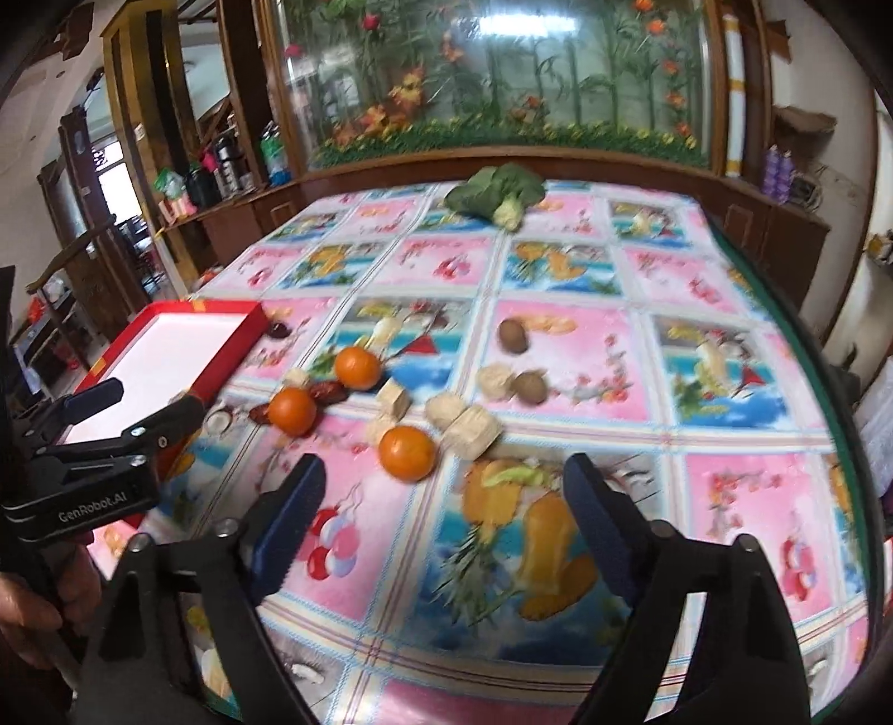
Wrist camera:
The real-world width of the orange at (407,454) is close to 3.2 cm.
